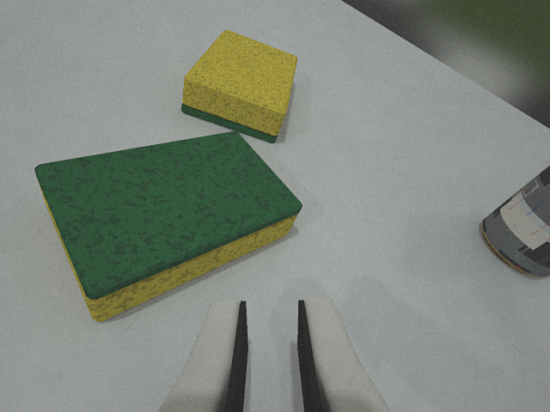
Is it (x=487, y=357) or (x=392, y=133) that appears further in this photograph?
(x=392, y=133)

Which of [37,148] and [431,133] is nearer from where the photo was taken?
[37,148]

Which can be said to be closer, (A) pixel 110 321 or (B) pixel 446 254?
(A) pixel 110 321

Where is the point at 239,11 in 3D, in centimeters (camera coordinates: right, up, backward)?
(-4.7, 25.4, -40.2)

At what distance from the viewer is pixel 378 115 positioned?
31.5cm

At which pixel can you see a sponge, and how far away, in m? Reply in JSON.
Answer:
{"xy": [161, 215], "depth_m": 0.123}

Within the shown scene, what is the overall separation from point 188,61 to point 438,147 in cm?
25.2

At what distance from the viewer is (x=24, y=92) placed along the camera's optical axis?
18.2cm

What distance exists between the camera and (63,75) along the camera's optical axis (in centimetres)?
20.4

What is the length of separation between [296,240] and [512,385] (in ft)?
0.412

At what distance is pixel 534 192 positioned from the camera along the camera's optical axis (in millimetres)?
194

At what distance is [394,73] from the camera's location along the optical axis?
16.86 inches

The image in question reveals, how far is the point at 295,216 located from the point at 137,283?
0.258ft

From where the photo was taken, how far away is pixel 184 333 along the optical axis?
120mm

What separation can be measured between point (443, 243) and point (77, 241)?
0.680 ft

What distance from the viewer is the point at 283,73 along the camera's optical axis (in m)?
0.245

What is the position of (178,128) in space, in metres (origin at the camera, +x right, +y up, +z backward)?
(-0.064, 0.051, -0.203)

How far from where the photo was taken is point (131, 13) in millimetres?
299
